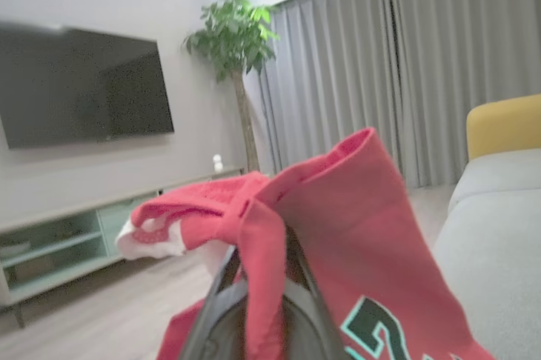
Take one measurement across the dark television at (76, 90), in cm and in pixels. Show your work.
Actual size ≈ 70.1 cm
Edges: (71, 29), (81, 140)
Size in pixels = sqrt((81 - 71)^2 + (140 - 29)^2) = 111 px
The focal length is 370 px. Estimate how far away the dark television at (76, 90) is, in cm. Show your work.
Distance from the camera = focal length * actual size / size in pixels = 370 * 70.1 / 111 = 233.7 cm
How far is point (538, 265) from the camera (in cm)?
65.3
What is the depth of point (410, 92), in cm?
330.9
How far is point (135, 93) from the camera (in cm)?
263.7
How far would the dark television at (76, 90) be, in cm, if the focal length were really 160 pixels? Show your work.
Distance from the camera = focal length * actual size / size in pixels = 160 * 70.1 / 111 = 101.0 cm
